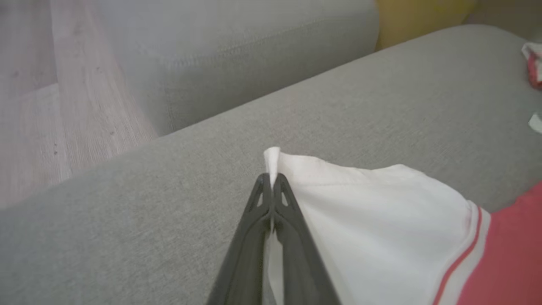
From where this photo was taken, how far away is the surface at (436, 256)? Approx. 12.9cm
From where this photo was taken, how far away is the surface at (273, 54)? Approx. 36.4cm
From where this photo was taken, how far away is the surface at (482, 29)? Approx. 39.6cm
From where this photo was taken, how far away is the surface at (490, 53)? Approx. 31.6cm
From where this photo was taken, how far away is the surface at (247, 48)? Approx. 33.9cm
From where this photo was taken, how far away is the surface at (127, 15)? Approx. 34.5cm
